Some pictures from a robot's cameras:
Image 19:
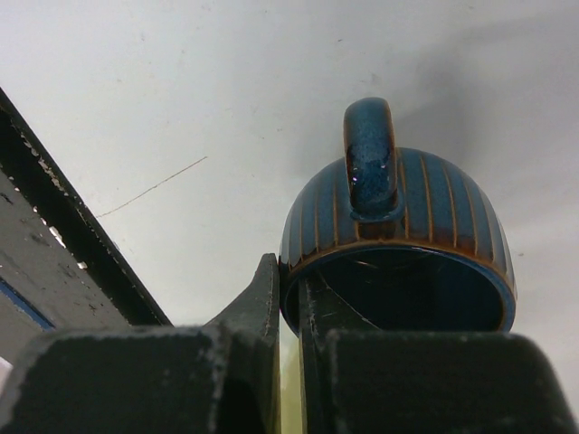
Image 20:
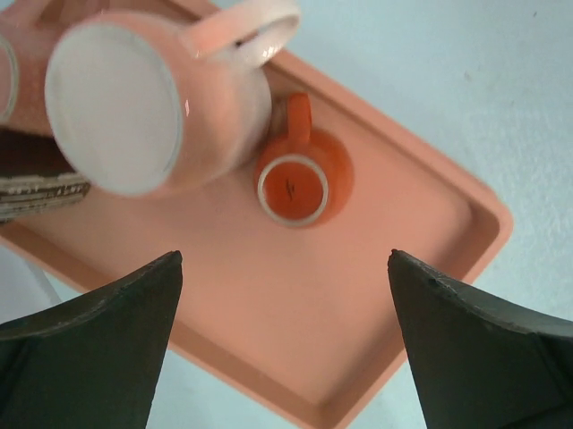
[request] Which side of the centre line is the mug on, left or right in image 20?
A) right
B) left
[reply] B
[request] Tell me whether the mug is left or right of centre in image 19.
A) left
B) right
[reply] B
